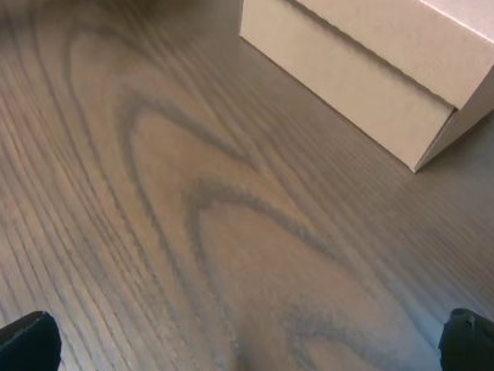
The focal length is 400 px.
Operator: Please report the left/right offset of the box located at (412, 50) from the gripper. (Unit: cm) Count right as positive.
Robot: 9
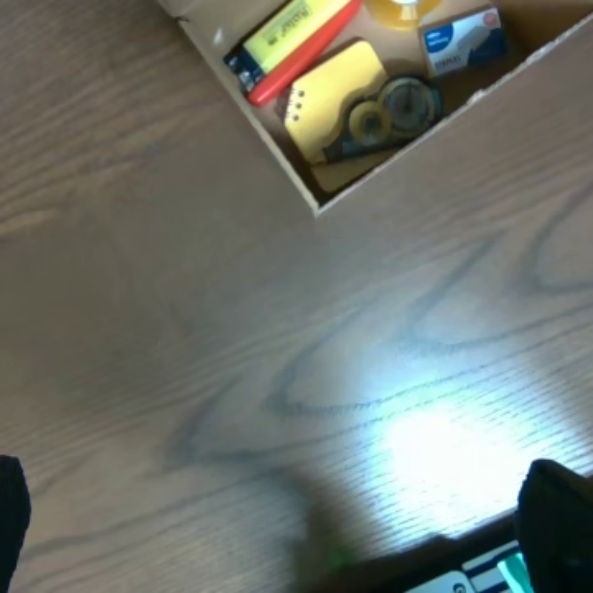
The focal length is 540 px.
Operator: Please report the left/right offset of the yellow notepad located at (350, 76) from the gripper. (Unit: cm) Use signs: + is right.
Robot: 6
